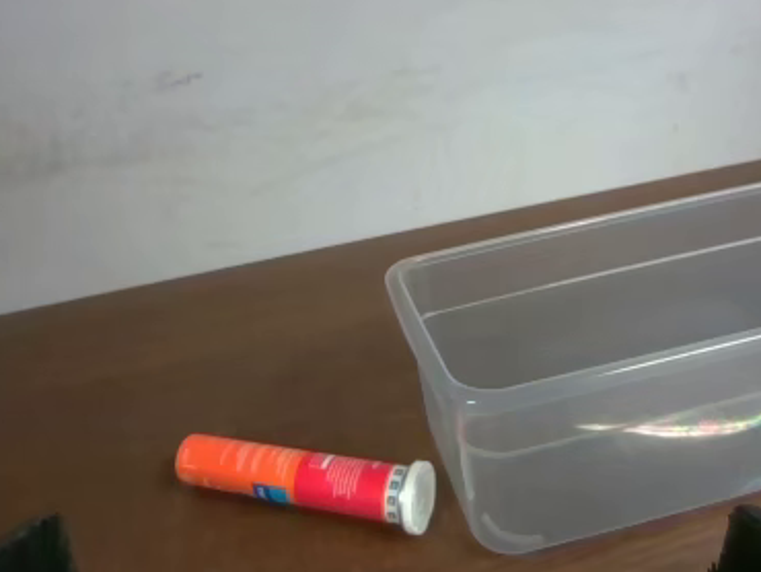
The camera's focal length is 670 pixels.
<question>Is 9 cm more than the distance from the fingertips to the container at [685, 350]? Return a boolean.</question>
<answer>false</answer>
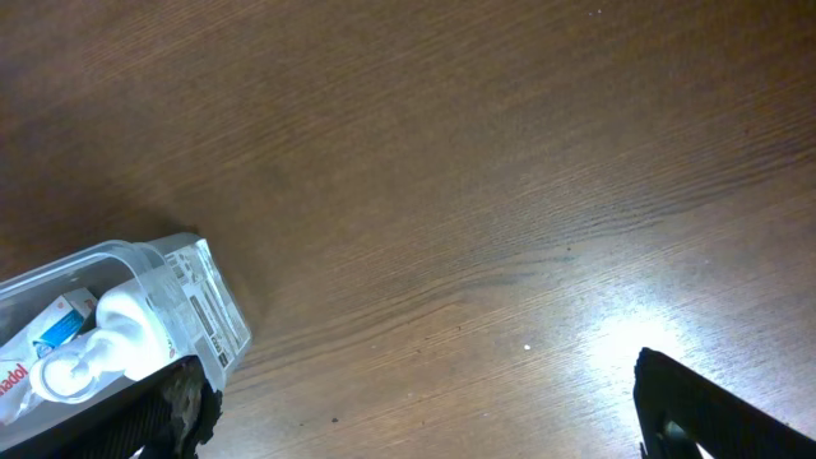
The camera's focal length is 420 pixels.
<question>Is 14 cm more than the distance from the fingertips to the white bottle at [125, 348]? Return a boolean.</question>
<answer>false</answer>
